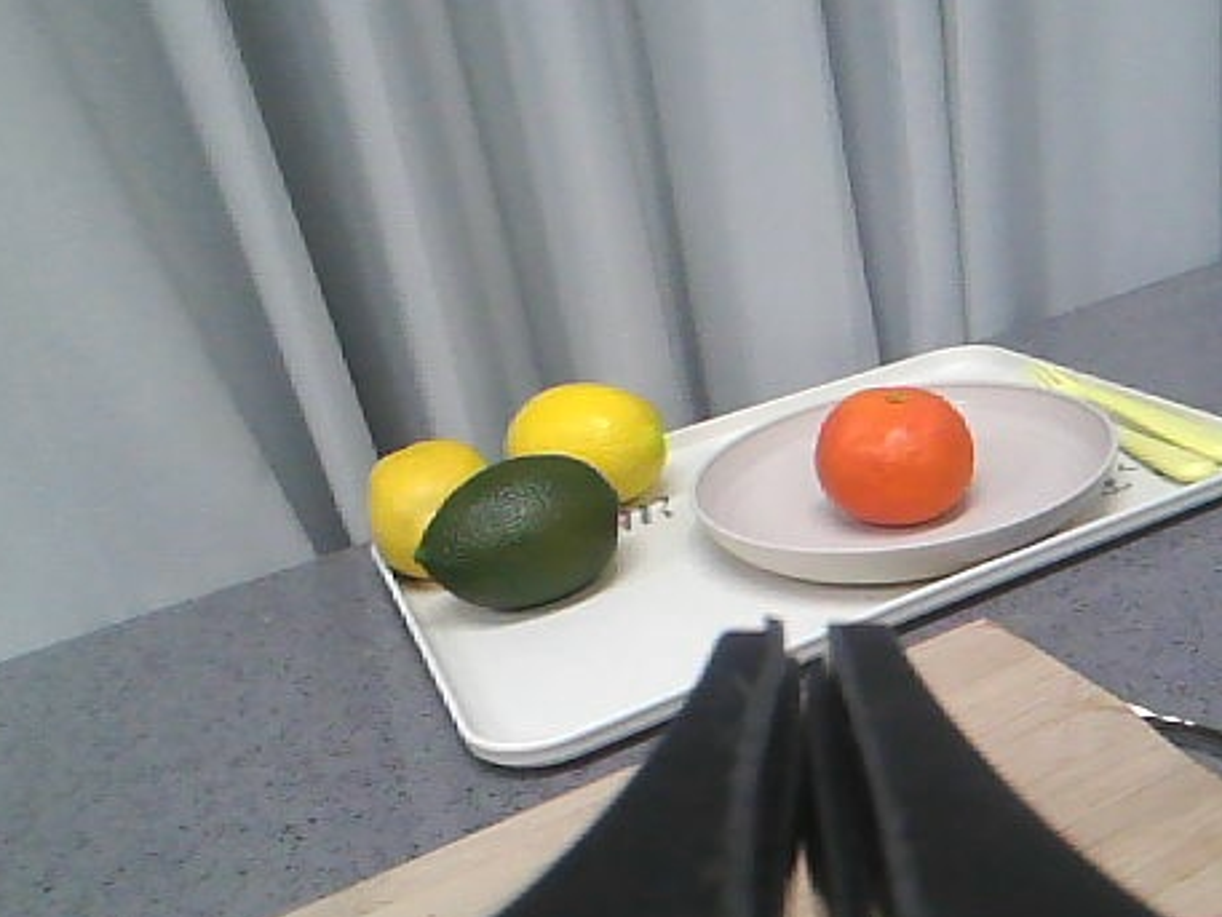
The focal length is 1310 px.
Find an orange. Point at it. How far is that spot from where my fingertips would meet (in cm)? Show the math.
Where the fingertips would meet: pixel (796, 785), depth ≈ 11.6 cm
Orange: pixel (891, 458), depth ≈ 55.9 cm
Forward = object depth − fingertip depth = 55.9 − 11.6 = 44.3 cm
Right of the fingertips ≈ 3.9 cm
Down from the fingertips ≈ -1.3 cm
Straight-line distance = √(forward² + right² + down²) = √(44.3² + 3.9² + (-1.3)²) = 44.5 cm
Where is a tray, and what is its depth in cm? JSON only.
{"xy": [546, 685], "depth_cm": 50.6}
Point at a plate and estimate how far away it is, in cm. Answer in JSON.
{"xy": [1046, 445], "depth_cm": 63.5}
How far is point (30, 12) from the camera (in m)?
0.57
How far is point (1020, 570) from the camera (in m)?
0.53
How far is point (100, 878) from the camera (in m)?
0.44
